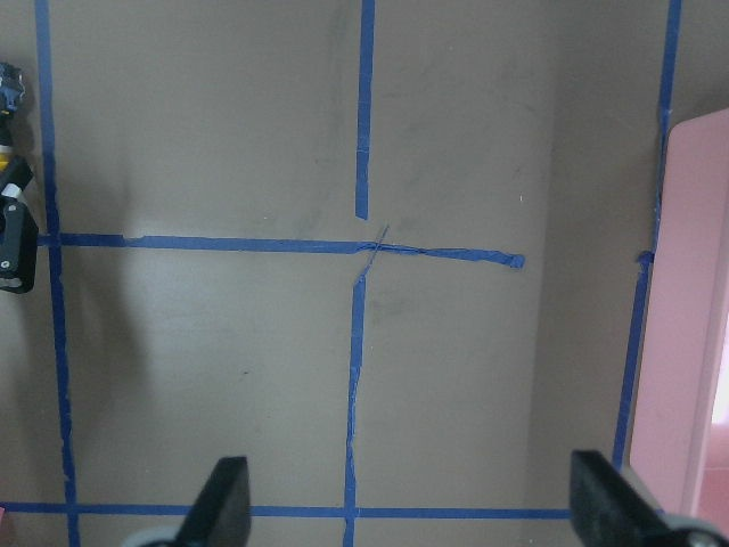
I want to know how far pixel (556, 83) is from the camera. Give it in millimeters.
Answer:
Roughly 412 mm from the viewpoint.
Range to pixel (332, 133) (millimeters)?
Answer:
Approximately 414 mm.
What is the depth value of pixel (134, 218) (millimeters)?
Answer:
421 mm, roughly.
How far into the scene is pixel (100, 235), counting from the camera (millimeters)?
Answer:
422 mm.
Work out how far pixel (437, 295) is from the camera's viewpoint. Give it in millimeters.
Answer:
Approximately 440 mm.
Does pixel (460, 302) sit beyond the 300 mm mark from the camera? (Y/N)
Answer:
Y
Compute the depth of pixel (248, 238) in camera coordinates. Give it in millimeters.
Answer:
Depth: 427 mm.
